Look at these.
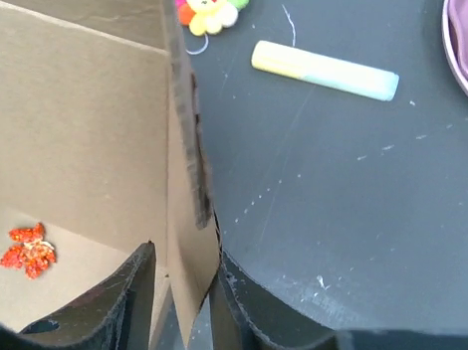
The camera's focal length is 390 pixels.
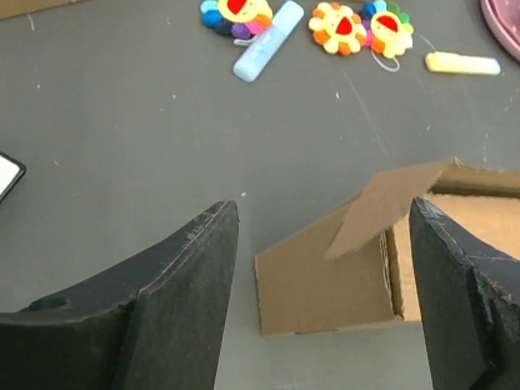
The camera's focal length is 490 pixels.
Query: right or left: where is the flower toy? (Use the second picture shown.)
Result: right
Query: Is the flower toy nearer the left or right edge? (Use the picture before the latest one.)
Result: left
